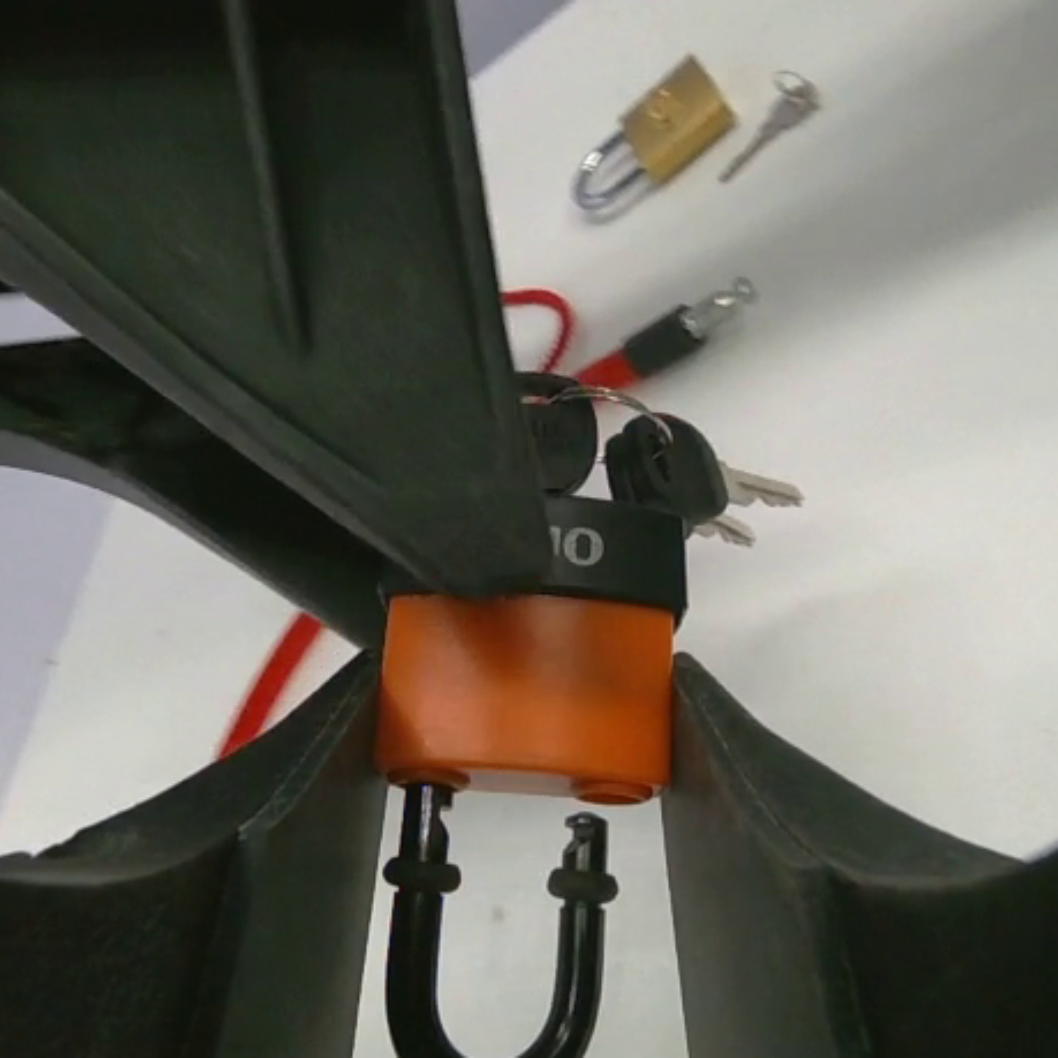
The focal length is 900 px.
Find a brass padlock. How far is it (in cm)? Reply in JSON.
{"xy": [683, 116], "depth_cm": 35.0}
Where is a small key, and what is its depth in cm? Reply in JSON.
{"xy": [796, 104], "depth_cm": 32.6}
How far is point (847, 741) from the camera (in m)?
0.215
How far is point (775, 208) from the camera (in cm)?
31.1
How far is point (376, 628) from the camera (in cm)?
15.1
